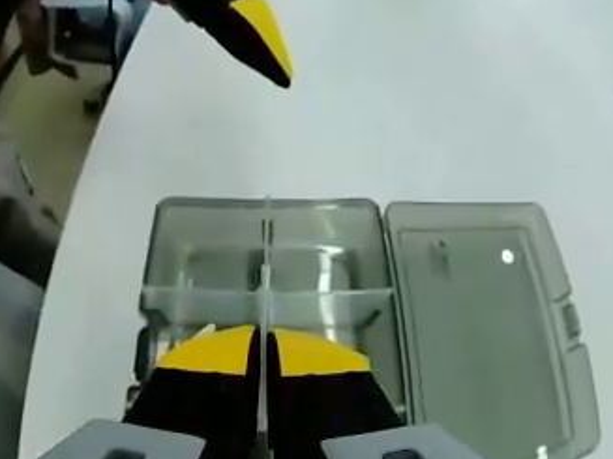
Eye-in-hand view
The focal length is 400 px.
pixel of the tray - x=197, y=259
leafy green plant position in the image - No leafy green plant in this image
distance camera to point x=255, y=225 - 0.209 m
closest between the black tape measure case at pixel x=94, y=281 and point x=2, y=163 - Not in view
